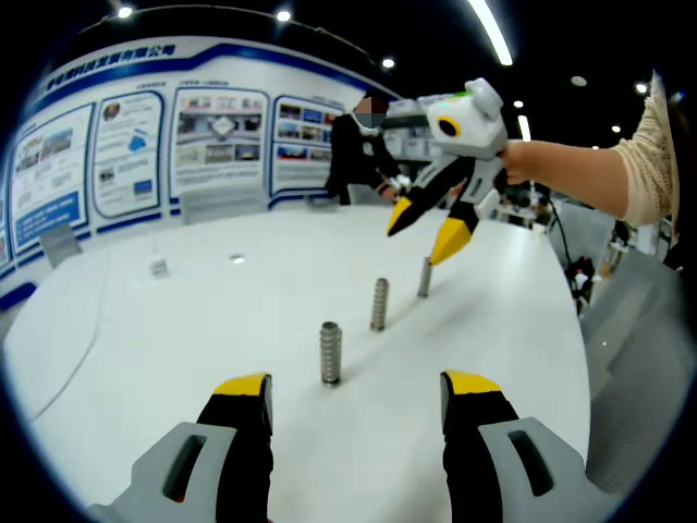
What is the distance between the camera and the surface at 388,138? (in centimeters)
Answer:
253.4 centimeters
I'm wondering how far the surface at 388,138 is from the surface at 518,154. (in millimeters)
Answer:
2772 millimeters
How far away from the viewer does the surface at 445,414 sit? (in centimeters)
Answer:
8.1 centimeters
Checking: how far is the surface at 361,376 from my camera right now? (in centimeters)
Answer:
17.8 centimeters
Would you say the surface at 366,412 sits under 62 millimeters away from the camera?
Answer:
Nope
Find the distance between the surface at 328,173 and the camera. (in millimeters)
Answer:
2530 millimeters
